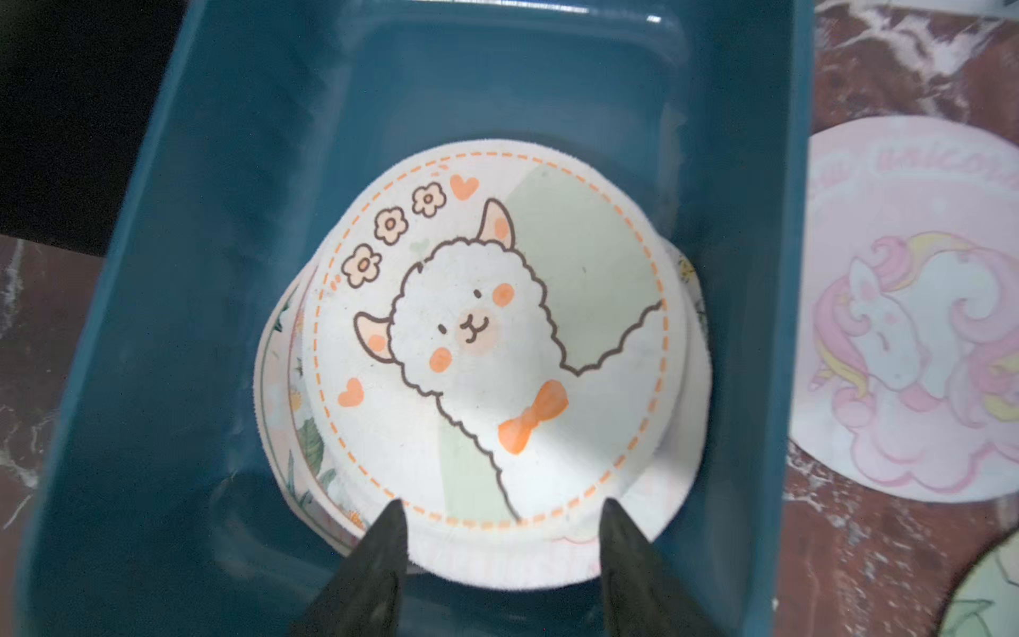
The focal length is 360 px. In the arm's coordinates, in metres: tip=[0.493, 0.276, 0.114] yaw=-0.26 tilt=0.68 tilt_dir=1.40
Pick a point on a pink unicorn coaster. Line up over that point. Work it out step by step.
Pink unicorn coaster: pixel (907, 343)
Spot straight below the gripper: (511, 471)
Offset right in the image: about 0.193 m
Offset up in the image: about 0.056 m
Image right, in the arm's axes = (cos(yaw), sin(yaw)) = (cos(-0.26), sin(-0.26)) = (0.966, -0.257)
Image up, in the arm's axes = (-sin(yaw), cos(yaw)) = (0.257, 0.966)
Move = offset right * image right + offset up * image up = 0.193 * (0.966, -0.257) + 0.056 * (0.257, 0.966) = (0.201, 0.004) m
New position = tip + move = (0.493, 0.276) + (0.201, 0.004) = (0.694, 0.280) m
Distance to move = sqrt(0.201^2 + 0.004^2) = 0.201 m
Lined up before moving (within 0.02 m)? 0.201 >= 0.02, so no
